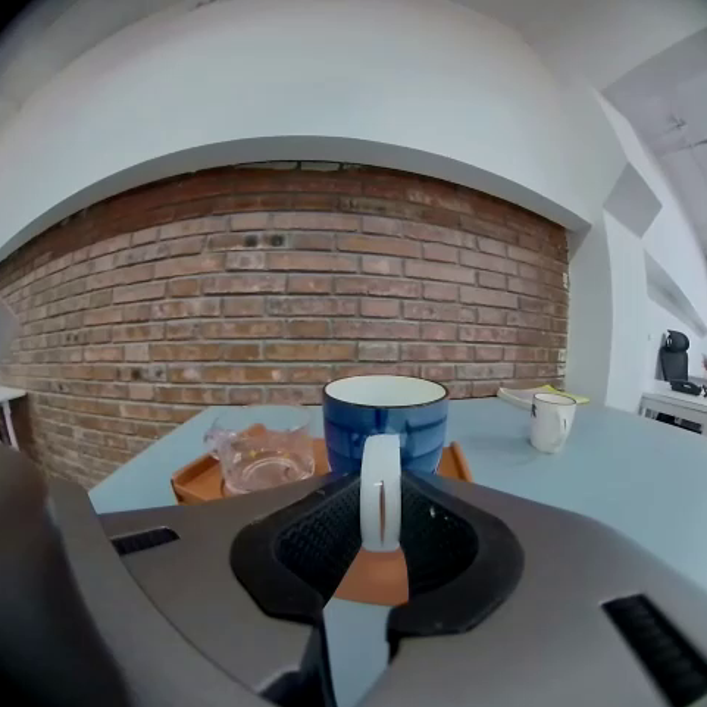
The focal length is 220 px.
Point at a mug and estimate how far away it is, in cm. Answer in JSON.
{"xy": [385, 416], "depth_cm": 11.0}
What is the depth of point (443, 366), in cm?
64.3
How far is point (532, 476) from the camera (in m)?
0.27
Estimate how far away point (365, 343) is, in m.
0.59
